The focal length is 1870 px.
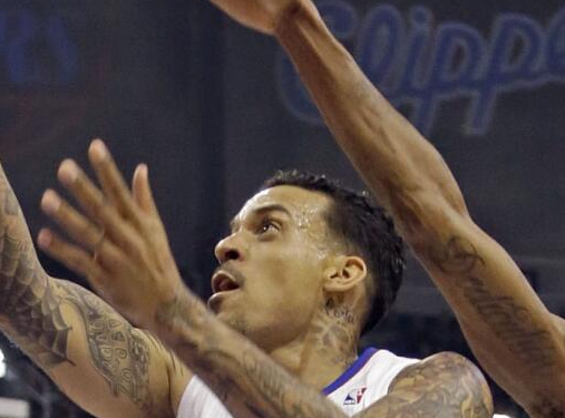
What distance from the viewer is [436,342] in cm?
2197

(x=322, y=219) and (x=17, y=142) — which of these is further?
(x=17, y=142)

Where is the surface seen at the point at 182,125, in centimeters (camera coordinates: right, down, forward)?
(-129, -107, 2395)

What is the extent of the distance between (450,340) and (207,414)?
1893 cm

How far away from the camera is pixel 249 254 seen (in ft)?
11.4

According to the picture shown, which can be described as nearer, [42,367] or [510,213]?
[42,367]

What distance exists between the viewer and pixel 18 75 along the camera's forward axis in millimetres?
23452

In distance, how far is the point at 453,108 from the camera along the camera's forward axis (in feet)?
76.9

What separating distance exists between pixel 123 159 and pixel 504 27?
505 cm

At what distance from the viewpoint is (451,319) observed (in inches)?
862

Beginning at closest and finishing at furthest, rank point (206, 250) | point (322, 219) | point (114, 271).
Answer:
point (114, 271), point (322, 219), point (206, 250)

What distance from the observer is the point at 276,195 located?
3602 millimetres

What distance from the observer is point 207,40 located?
2410 cm

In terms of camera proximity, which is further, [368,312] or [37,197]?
[37,197]

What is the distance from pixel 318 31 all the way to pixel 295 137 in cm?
1973

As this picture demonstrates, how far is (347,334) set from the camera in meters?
3.55

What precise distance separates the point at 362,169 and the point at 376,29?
1983cm

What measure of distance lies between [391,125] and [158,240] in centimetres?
101

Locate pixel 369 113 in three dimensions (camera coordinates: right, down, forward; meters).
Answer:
(0.16, -0.18, 3.55)

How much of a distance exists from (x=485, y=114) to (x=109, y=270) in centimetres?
2119

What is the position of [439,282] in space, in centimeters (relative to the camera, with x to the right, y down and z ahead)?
(31, 15, 373)

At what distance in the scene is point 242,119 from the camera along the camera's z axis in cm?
2326

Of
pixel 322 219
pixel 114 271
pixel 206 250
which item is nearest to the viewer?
pixel 114 271
